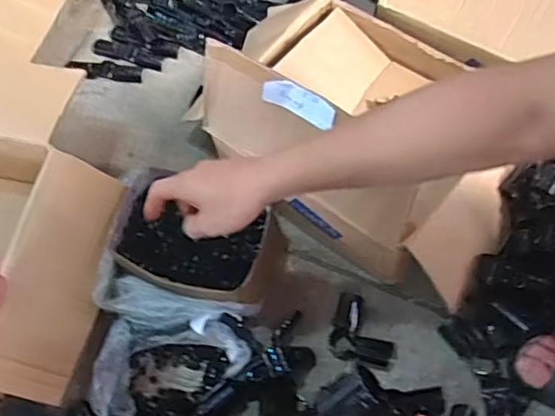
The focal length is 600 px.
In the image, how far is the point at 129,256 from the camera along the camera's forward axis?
79.7 cm

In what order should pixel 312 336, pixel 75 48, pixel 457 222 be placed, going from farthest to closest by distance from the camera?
pixel 75 48 > pixel 312 336 > pixel 457 222

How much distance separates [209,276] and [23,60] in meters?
0.424

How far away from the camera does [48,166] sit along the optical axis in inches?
30.87

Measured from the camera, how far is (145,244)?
81.0cm

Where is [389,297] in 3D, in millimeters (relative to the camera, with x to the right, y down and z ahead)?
(152, 121, 806)

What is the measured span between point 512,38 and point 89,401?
72.7 cm

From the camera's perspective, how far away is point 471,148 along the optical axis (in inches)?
17.79

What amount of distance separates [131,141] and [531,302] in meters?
0.629

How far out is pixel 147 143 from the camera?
0.948m

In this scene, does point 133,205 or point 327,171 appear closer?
point 327,171

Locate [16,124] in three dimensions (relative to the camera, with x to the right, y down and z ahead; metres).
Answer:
(-0.350, -0.111, 0.811)

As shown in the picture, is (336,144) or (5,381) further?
(5,381)

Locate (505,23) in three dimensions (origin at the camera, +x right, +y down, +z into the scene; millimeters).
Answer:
(309, -250, 803)

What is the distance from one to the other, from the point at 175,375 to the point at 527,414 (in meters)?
0.451

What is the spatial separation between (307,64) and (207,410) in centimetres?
47.6

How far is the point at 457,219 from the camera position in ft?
2.303

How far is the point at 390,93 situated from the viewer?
2.789 ft

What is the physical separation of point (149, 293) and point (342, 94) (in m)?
0.383

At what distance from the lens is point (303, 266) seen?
32.92 inches

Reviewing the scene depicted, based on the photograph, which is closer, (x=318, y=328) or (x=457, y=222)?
(x=457, y=222)

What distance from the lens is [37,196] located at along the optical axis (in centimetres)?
76.1

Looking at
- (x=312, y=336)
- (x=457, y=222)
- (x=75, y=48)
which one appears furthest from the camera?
(x=75, y=48)
